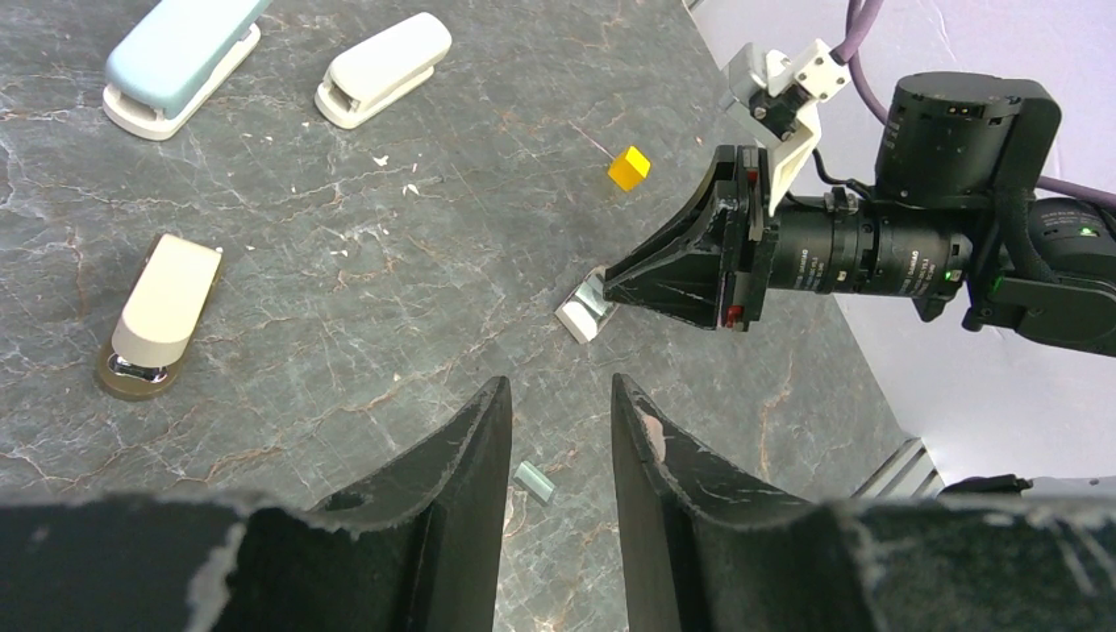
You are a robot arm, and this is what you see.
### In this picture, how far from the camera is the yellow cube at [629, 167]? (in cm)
Around 50.2 cm.

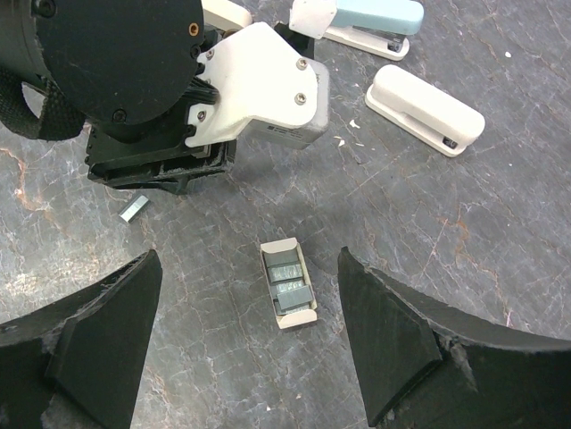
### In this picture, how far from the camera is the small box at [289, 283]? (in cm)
Around 30.6 cm.

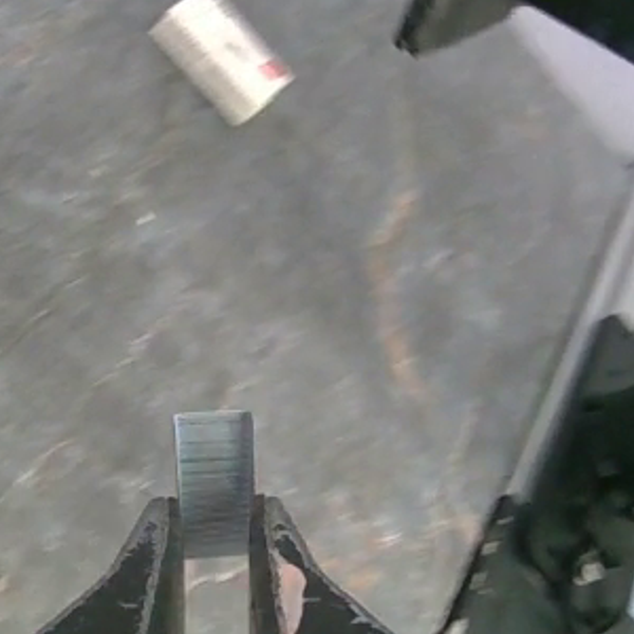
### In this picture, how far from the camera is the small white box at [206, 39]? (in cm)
Around 38.8 cm.

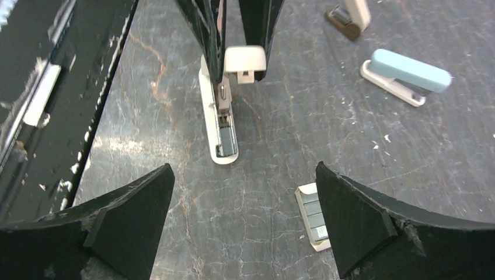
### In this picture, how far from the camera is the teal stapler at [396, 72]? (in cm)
Around 33.6 cm.

